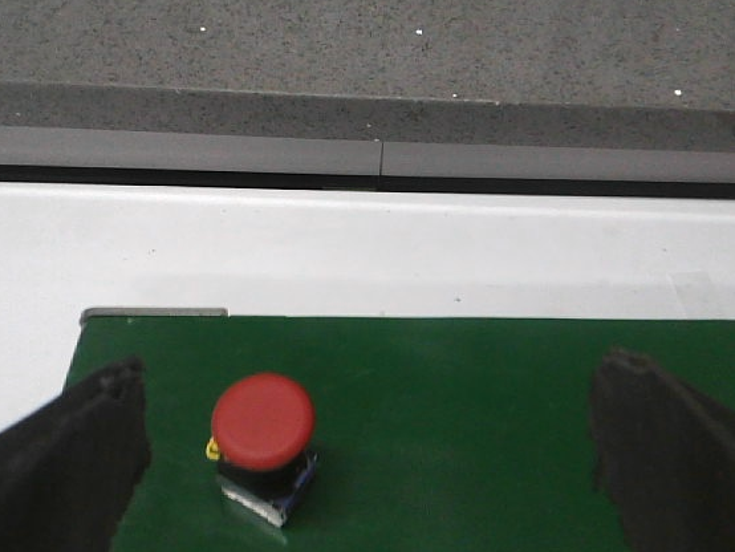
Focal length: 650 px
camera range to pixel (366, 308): 18 inches
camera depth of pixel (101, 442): 4 inches
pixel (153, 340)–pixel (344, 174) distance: 9 inches
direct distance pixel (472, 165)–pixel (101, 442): 17 inches
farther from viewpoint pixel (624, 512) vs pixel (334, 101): pixel (334, 101)
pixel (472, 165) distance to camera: 20 inches
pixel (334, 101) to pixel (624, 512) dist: 15 inches
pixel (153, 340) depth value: 14 inches
